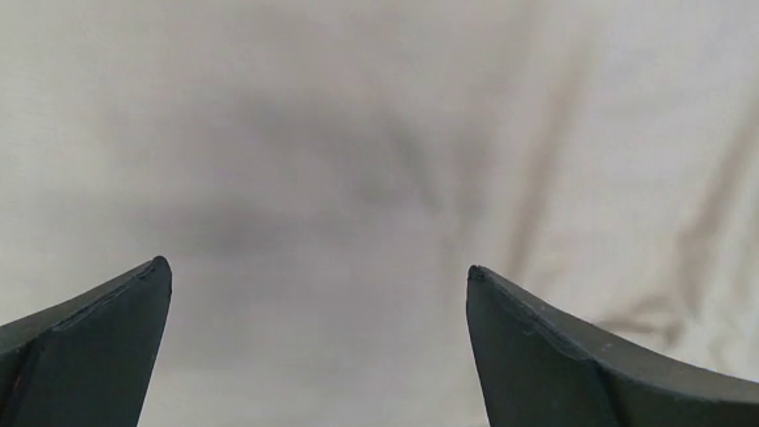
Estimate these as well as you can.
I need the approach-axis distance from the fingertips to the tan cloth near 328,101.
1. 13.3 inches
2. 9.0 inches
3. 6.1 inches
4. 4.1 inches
4
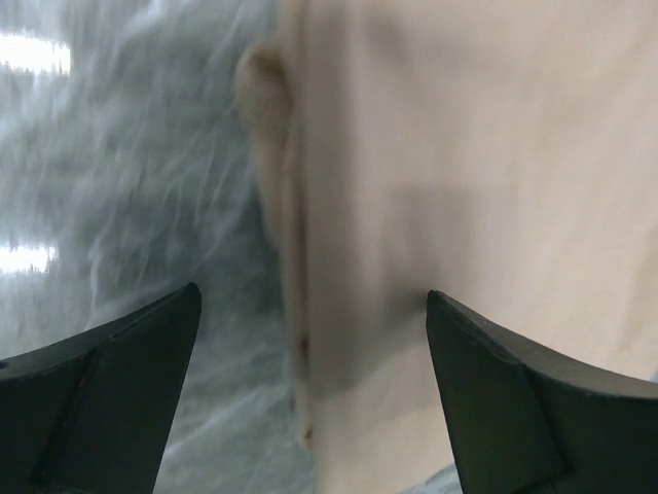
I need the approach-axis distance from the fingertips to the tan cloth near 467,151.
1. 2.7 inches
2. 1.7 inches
2
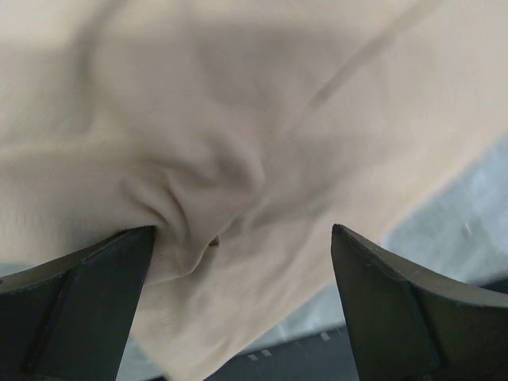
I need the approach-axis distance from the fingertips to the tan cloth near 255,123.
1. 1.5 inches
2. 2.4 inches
1
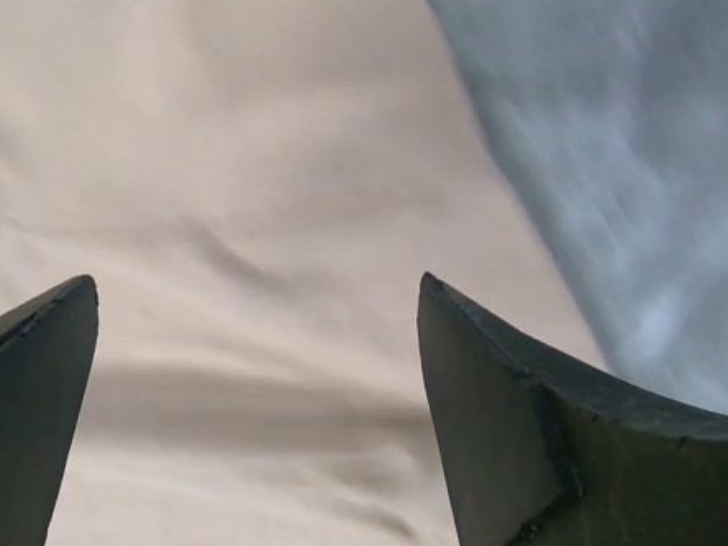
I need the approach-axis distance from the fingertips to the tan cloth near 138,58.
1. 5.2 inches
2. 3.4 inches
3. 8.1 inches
2
